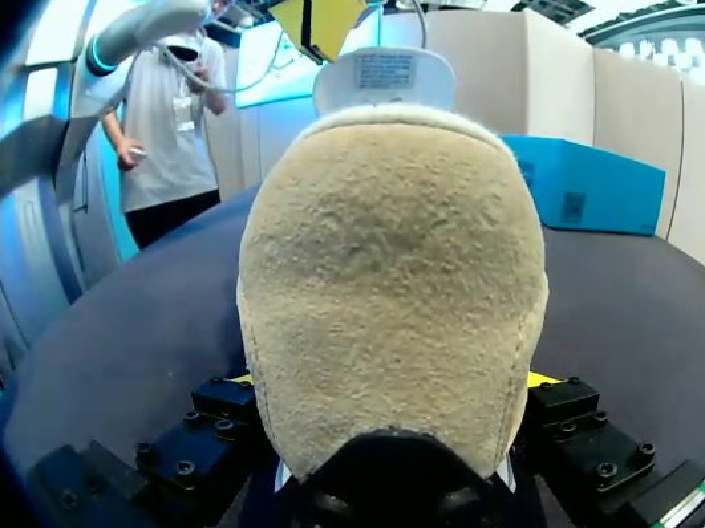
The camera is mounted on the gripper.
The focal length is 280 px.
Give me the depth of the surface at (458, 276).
5.1 centimeters.
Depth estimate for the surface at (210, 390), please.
7.7 centimeters.
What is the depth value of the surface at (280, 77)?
156.0 centimeters.
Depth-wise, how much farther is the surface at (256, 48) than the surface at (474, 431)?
140.6 centimeters.
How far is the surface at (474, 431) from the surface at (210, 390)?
7.9 centimeters.
